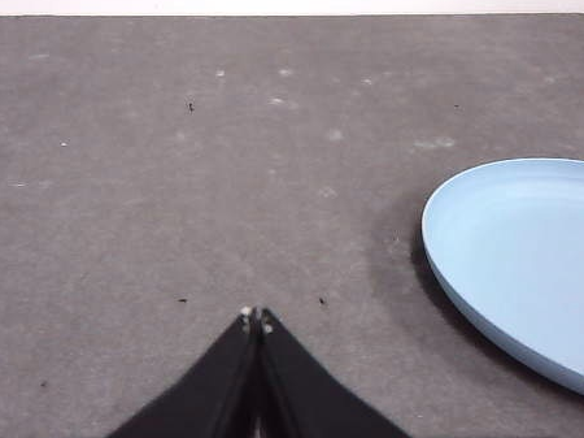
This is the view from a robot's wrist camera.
measured depth of the plate at (558, 268):
34.0 centimetres
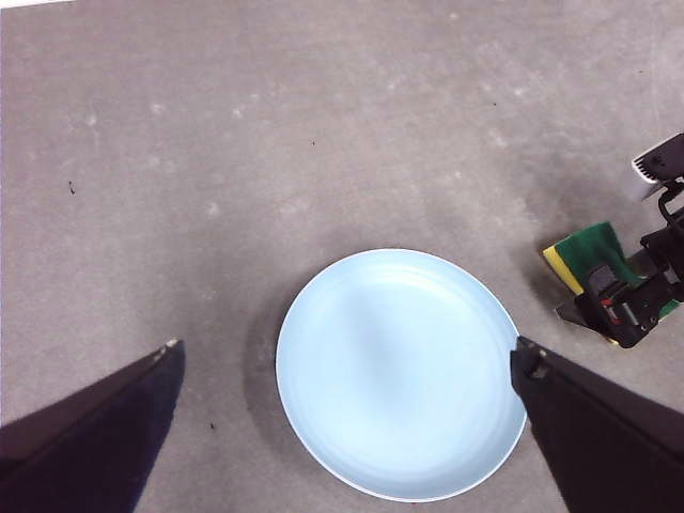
measured depth of the plate at (402, 374):
40.4 centimetres
